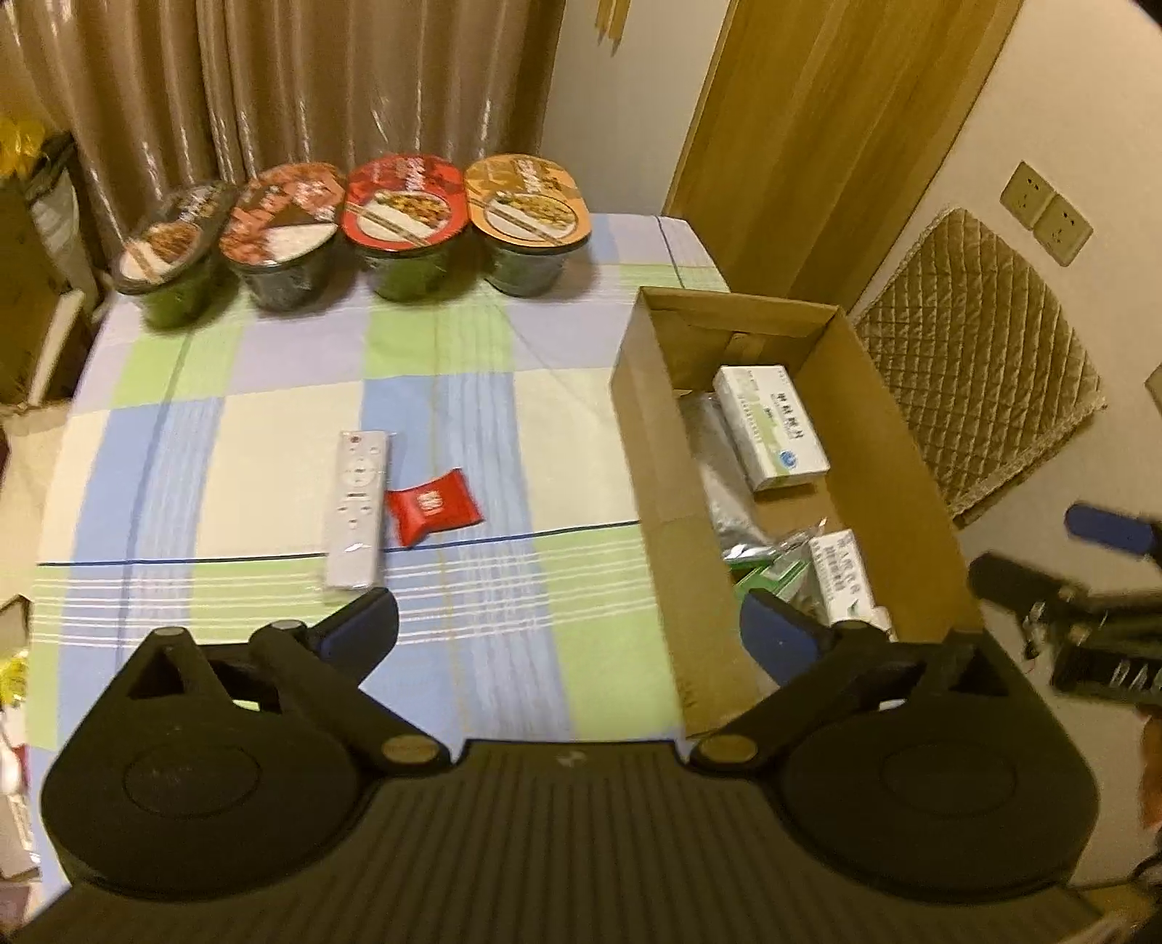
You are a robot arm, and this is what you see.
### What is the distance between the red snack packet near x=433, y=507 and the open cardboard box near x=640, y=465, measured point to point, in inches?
They're about 6.7 in apart.

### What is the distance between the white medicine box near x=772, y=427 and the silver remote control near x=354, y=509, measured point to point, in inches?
They're about 14.3 in apart.

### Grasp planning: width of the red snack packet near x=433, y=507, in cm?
roughly 4.0 cm

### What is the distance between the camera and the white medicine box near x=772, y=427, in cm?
I'd estimate 46.1 cm.

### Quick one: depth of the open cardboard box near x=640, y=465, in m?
It's roughly 0.445 m from the lens.

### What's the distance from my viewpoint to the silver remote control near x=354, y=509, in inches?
Around 15.8 in.

